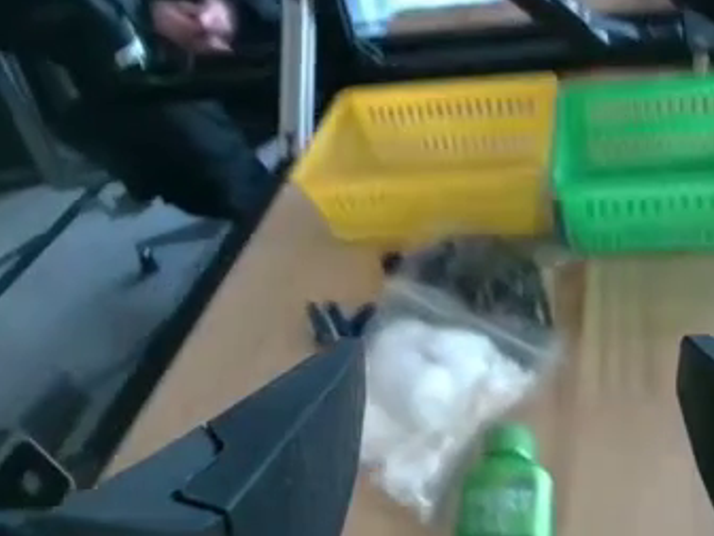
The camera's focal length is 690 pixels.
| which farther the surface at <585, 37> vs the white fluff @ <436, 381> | the surface at <585, 37> |
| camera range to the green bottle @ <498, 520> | 25.2 centimetres |
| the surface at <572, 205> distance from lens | 34.9 centimetres |
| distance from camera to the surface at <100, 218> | 226.5 centimetres |
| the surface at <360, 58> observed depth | 59.6 centimetres |
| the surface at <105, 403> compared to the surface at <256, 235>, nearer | the surface at <105, 403> |
